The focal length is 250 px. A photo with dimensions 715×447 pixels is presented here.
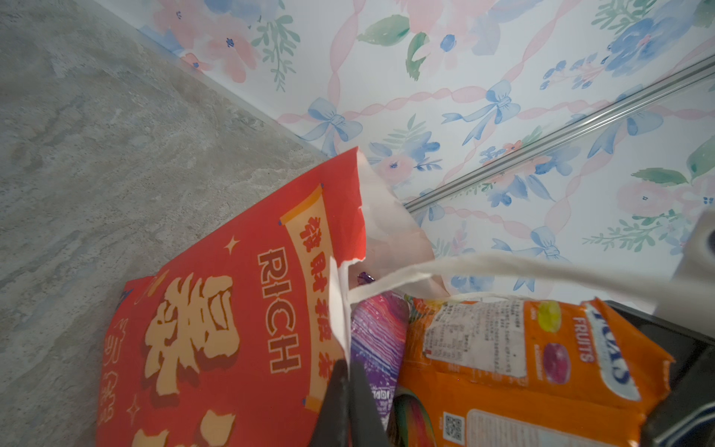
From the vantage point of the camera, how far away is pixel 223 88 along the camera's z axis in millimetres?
447

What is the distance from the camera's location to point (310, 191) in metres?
0.103

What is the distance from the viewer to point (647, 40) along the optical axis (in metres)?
0.523

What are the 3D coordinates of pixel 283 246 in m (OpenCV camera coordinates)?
(-0.029, 0.006, 0.104)

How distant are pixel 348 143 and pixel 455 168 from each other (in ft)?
1.300

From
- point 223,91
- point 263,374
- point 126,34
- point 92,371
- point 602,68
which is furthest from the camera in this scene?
point 602,68

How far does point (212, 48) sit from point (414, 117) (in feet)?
1.415

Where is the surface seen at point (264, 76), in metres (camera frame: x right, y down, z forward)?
(-0.159, -0.262, 0.455)

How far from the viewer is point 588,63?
553 mm

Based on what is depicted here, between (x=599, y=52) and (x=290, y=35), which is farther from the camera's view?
(x=599, y=52)

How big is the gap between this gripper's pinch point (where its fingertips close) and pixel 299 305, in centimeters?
3.1

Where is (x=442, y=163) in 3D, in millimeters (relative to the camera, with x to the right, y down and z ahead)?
(289, -196, 794)

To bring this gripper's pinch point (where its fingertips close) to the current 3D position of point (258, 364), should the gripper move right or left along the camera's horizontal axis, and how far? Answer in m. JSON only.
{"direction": "left", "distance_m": 0.036}

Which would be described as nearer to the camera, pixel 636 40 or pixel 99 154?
pixel 99 154

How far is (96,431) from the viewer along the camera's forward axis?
0.201 meters

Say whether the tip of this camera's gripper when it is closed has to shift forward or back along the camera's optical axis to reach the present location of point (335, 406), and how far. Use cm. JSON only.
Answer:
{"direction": "back", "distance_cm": 2.4}

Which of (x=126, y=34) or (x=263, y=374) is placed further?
(x=126, y=34)

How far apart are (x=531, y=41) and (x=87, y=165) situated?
2.369 feet

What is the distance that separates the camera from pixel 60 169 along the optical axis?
237 mm

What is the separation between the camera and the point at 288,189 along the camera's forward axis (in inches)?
4.35

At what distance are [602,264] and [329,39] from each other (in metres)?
0.816

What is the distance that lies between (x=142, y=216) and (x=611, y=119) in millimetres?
1051

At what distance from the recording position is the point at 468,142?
0.723m

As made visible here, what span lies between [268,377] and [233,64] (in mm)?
491

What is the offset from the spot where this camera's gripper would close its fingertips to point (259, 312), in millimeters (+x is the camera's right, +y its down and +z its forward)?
(-37, -19, 9)

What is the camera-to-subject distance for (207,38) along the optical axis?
38.7cm

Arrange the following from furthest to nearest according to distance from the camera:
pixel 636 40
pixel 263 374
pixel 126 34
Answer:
pixel 636 40
pixel 126 34
pixel 263 374
